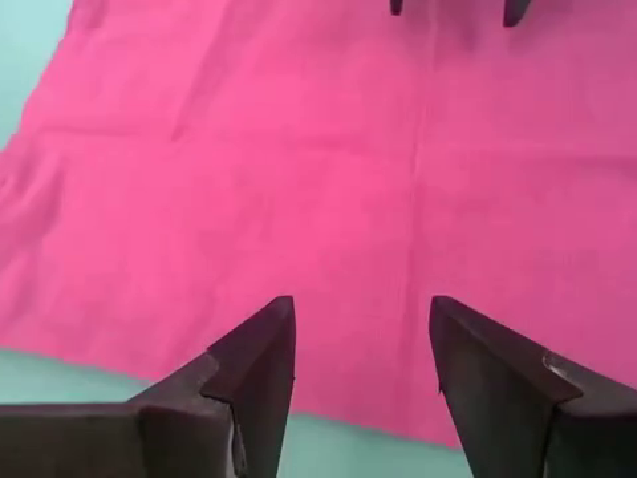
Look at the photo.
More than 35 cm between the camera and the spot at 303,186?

No.

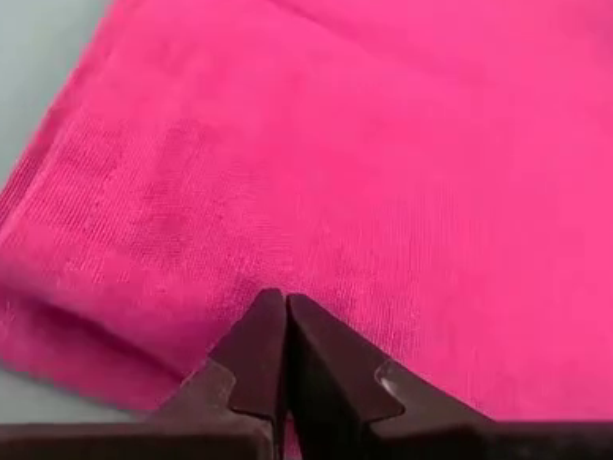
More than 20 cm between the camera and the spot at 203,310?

No.

